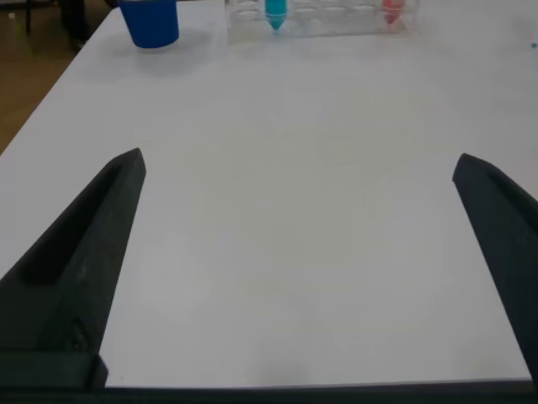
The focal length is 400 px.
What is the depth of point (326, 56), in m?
0.475
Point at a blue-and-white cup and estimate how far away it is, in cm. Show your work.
Pixel: (149, 10)
Edge pixels: (120, 6), (175, 2)
Span in pixels = sqrt((175 - 120)^2 + (6 - 2)^2) = 55 px
Actual span ≈ 6.4 cm
Depth = focal length * actual span / span in pixels = 400 * 6.4 / 55 = 46.5 cm
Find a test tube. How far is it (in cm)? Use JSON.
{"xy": [275, 19], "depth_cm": 49.8}
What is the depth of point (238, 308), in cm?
24.1
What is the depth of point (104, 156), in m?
0.355
